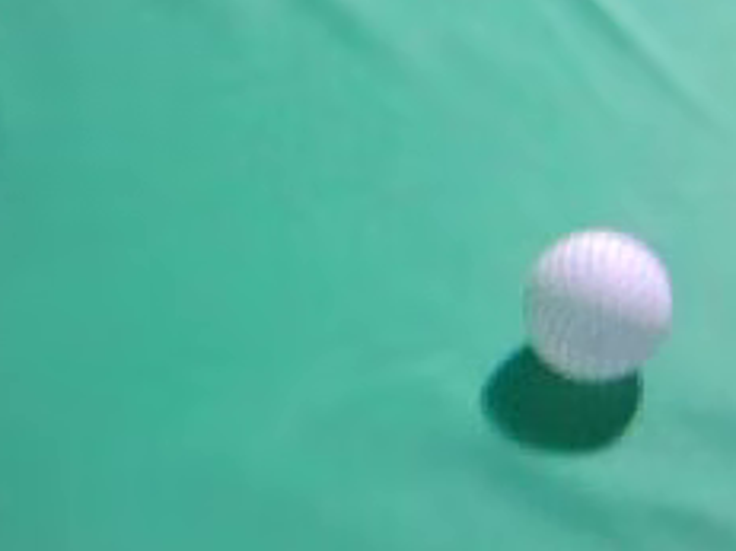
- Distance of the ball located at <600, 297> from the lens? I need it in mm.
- About 416 millimetres from the camera.
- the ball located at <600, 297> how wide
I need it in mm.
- The ball located at <600, 297>: about 37 millimetres.
